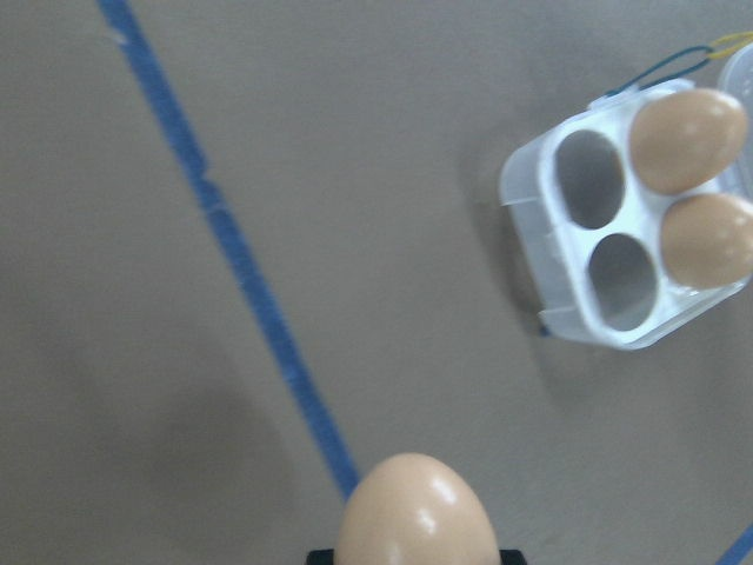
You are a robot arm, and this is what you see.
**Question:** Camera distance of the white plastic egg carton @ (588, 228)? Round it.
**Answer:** 27 cm

